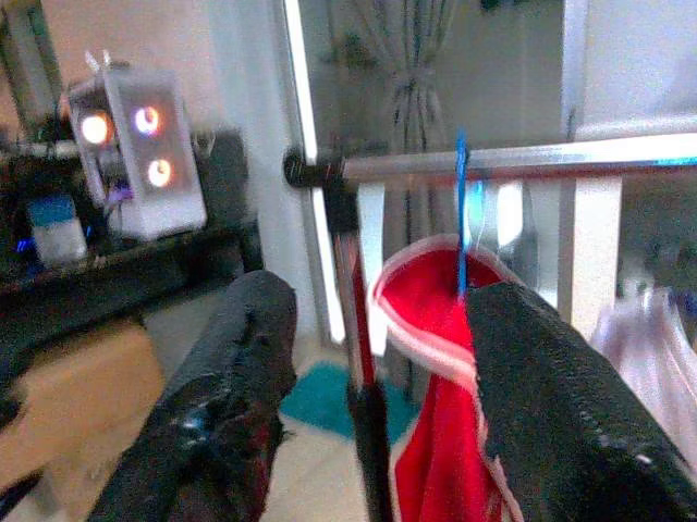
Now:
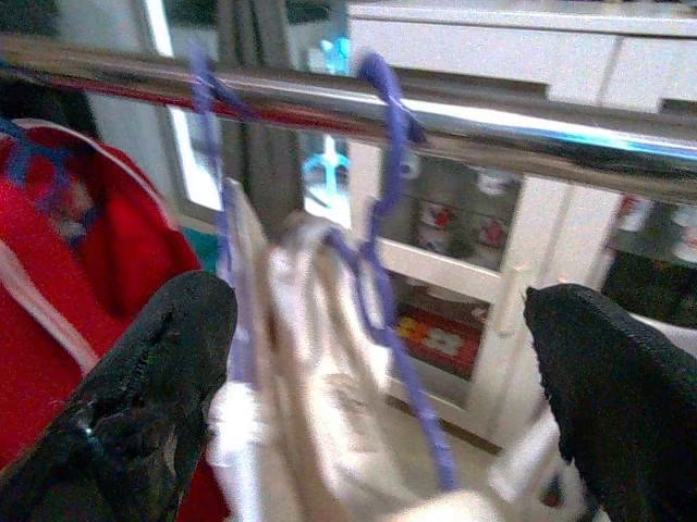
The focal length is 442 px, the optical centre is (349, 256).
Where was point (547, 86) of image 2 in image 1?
out of view
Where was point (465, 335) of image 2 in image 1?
out of view
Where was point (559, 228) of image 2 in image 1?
out of view
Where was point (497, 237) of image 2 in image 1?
out of view
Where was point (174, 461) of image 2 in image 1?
on the gripper
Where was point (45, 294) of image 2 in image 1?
hidden
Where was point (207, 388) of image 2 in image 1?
on the gripper
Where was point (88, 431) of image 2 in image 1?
on the gripper
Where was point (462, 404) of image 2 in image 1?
out of view
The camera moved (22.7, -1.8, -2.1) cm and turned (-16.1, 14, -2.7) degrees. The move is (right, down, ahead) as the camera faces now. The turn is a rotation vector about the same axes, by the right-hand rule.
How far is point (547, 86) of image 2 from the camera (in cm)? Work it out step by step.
Match in image 1: out of view, so can't triangulate
Depth by eye ≈ 58.9 cm
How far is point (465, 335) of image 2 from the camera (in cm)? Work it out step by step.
Match in image 1: out of view, so can't triangulate
Depth by eye ≈ 105.0 cm
